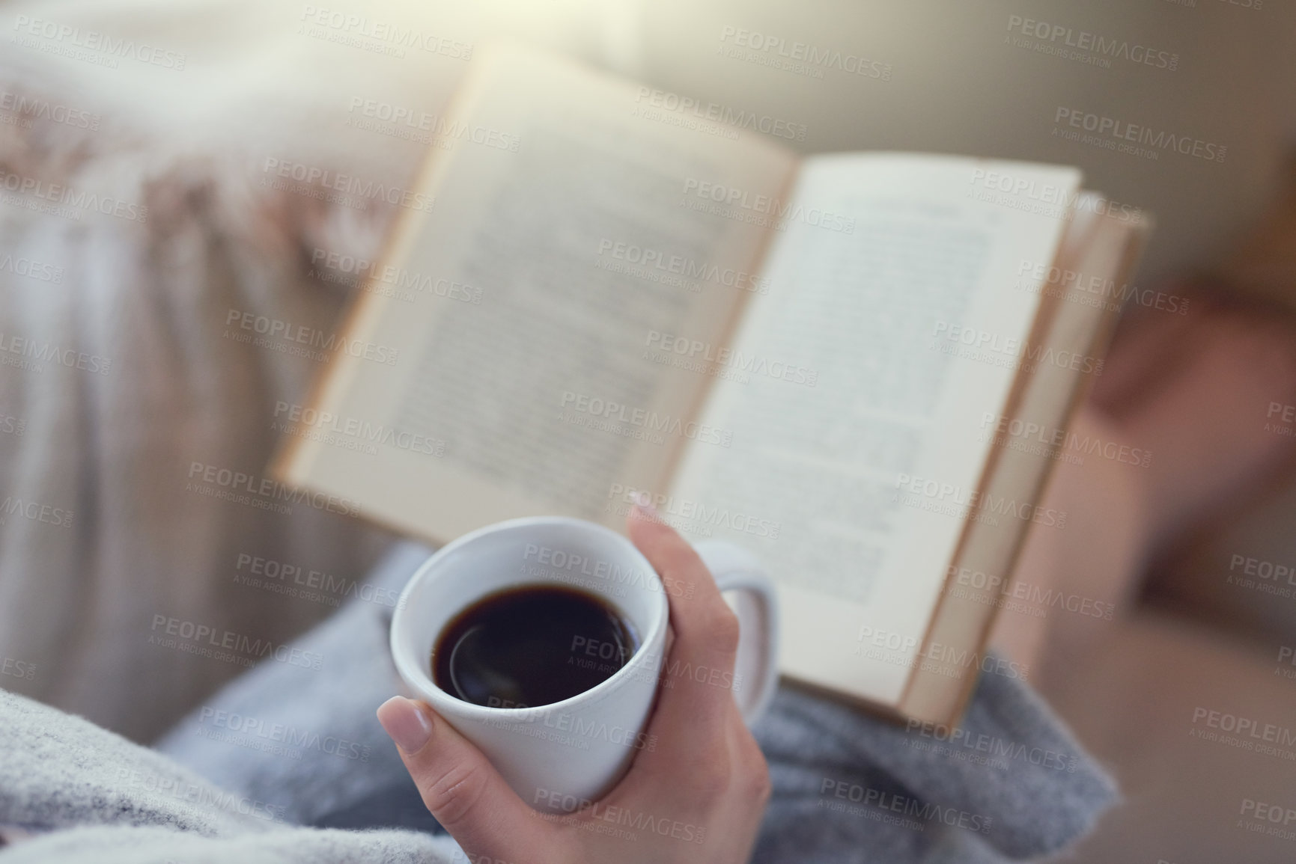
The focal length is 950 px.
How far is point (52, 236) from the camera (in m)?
0.391
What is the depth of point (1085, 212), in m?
0.311
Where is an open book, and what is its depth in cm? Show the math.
Position in the image: (727, 359)
Endpoints: (326, 262), (1065, 430)
Apparent size = sqrt((1065 - 326)^2 + (430 - 262)^2) = 758 px
Real size: about 27.7 cm
Depth = focal length * real size / apparent size = 950 * 27.7 / 758 = 34.7 cm
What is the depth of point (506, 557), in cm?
25.0
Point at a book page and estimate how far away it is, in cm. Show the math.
Position in the image: (872, 399)
Endpoints: (791, 671), (946, 158)
Apparent size = sqrt((946 - 791)^2 + (671 - 158)^2) = 536 px
Real size: about 18.1 cm
Depth = focal length * real size / apparent size = 950 * 18.1 / 536 = 32.1 cm
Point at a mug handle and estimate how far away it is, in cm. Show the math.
Position in the image: (749, 623)
Endpoints: (731, 543), (764, 713)
Apparent size = sqrt((764 - 731)^2 + (713 - 543)^2) = 173 px
Real size: about 5.0 cm
Depth = focal length * real size / apparent size = 950 * 5.0 / 173 = 27.5 cm
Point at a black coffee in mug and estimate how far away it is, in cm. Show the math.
Position in the image: (530, 646)
Endpoints: (432, 662), (631, 631)
Apparent size = sqrt((631 - 432)^2 + (662 - 631)^2) = 201 px
Real size: about 5.4 cm
Depth = focal length * real size / apparent size = 950 * 5.4 / 201 = 25.5 cm
